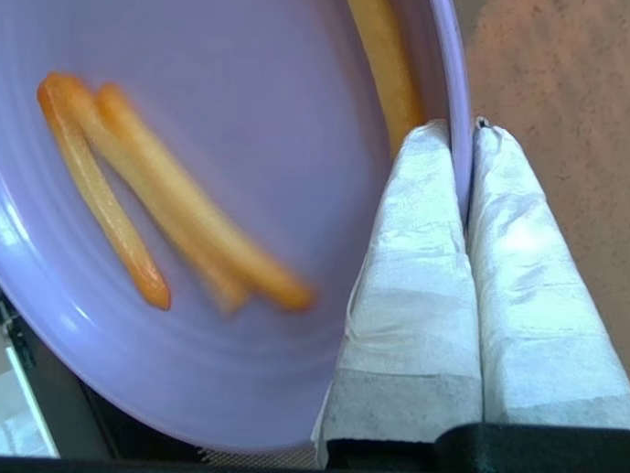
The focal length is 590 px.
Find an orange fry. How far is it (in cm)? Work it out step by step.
Position in the image: (94, 189)
Edges: (41, 84), (161, 309)
Span in pixels = √((161 − 41)² + (309 − 84)²) = 255 px
Physical span ≈ 8.5 cm
Distance = focal length × physical span ÷ span in pixels = 590 × 8.5 ÷ 255 = 19.7 cm
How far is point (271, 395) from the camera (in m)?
0.169
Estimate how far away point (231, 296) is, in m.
0.185
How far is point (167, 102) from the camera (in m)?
0.190
